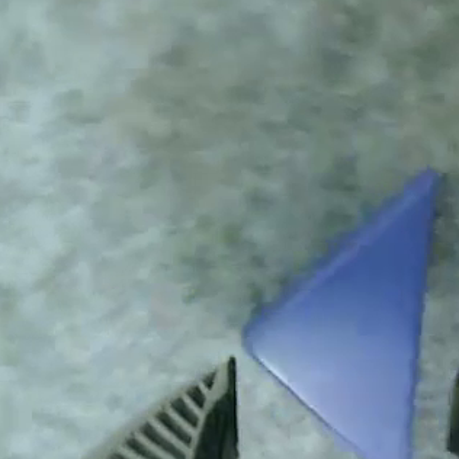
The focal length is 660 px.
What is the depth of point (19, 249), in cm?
15.3
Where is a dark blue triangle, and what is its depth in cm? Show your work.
Position in the image: (356, 324)
Opposite edges: (256, 314), (420, 331)
Apparent size = √((420 - 256)² + (331 - 314)²) = 165 px
Physical size ≈ 3.5 cm
Depth = focal length × physical size / apparent size = 660 × 3.5 / 165 = 14.0 cm
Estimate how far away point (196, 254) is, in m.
0.148
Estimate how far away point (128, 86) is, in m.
0.142
